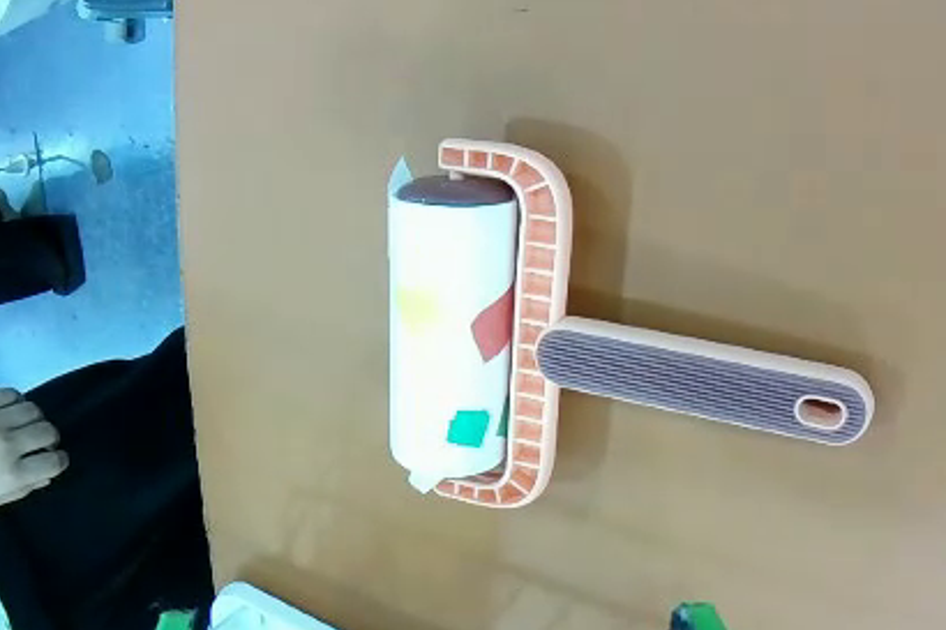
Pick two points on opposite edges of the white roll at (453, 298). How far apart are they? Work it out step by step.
Actual span: about 10.4 cm
Opposite edges: (453, 181), (453, 476)
Apparent span = 476 - 181 = 295 px
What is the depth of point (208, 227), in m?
0.403
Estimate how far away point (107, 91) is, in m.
1.066
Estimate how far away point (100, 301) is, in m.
1.197
